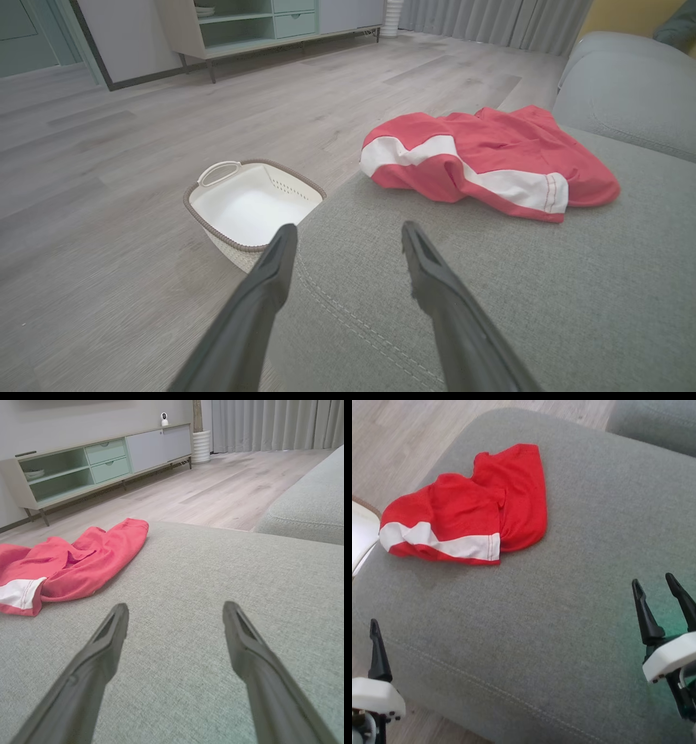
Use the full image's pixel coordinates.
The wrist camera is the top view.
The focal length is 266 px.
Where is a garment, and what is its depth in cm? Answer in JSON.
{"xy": [489, 152], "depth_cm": 26.4}
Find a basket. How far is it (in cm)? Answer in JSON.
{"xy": [250, 202], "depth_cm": 68.1}
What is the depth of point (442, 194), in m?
0.241
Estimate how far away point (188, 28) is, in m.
1.452
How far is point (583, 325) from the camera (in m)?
0.169
